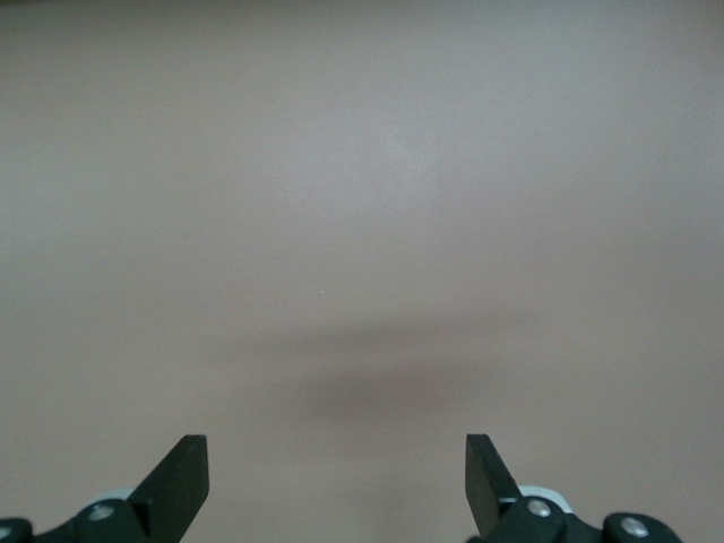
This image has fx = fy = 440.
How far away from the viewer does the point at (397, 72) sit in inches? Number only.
22.6
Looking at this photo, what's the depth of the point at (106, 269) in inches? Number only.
24.5
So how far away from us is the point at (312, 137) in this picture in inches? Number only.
23.2
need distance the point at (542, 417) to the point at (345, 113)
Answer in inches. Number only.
19.9
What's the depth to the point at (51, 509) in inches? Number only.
26.3
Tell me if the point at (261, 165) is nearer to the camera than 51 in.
yes
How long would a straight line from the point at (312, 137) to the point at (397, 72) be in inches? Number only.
5.5
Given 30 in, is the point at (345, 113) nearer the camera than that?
yes
